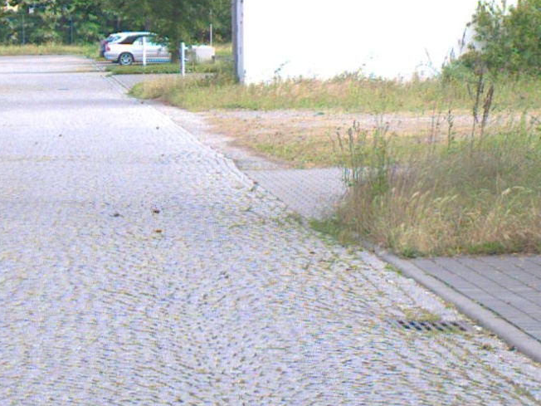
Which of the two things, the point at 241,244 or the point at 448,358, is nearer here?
the point at 448,358

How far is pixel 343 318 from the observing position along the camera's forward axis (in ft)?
54.1

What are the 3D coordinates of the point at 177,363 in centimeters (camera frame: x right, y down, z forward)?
(-45, 76, 1371)

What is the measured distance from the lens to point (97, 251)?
67.2ft

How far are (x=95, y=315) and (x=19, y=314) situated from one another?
42cm

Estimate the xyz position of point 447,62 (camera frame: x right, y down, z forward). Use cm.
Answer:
(368, -290, 5943)

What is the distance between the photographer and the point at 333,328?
51.2 ft

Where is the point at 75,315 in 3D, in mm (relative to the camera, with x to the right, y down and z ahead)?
(-1086, 622, 15908)

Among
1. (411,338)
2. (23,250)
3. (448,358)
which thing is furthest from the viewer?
(23,250)

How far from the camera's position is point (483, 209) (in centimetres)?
2118

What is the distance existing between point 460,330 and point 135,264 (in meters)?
3.70

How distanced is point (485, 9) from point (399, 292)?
41702 mm

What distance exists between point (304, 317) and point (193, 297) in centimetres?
115

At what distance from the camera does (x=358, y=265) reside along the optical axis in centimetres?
1985

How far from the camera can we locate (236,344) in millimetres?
14571

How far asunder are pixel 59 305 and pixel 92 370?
3.42m

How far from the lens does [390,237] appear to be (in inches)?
862

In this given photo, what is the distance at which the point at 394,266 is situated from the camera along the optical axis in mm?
20419

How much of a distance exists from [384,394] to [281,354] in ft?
4.85

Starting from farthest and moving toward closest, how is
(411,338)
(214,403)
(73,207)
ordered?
1. (73,207)
2. (411,338)
3. (214,403)

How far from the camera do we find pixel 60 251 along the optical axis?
20511 mm

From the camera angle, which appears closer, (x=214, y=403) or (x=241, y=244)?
(x=214, y=403)

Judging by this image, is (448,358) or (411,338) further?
(411,338)
